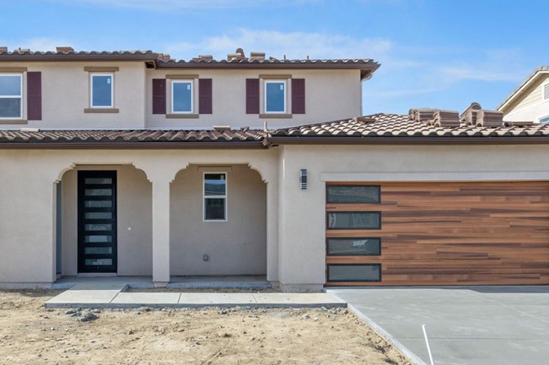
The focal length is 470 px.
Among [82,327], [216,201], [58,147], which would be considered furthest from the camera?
[216,201]

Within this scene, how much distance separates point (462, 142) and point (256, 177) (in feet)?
15.4

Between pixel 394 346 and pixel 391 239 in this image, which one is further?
pixel 391 239

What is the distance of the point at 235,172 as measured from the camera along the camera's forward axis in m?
12.0

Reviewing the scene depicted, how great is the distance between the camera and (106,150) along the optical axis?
1028 centimetres

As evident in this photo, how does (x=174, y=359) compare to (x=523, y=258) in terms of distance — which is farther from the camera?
(x=523, y=258)

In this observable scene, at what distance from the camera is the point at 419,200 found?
34.6 ft

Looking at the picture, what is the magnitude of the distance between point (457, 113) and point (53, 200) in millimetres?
9366

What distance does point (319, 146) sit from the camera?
1017 cm

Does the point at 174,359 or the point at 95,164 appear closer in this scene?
the point at 174,359

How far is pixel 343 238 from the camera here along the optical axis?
33.7ft

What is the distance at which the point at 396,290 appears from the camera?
10.0m

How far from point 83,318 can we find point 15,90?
25.6 feet

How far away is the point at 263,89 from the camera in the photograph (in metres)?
13.5

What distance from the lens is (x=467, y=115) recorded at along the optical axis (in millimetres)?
11875

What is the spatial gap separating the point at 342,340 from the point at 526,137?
21.3 ft

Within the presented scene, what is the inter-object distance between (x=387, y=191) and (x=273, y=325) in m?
4.42

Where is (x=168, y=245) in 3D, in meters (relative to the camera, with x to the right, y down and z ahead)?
(-2.38, 1.42, 10.41)

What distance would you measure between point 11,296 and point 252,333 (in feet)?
18.5

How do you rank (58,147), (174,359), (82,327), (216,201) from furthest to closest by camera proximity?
1. (216,201)
2. (58,147)
3. (82,327)
4. (174,359)

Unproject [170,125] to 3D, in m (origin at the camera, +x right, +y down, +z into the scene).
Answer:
(-2.90, -1.57, 12.93)

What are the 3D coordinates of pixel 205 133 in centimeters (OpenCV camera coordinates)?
(-167, -119, 1137)

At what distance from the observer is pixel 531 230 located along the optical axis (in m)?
10.8
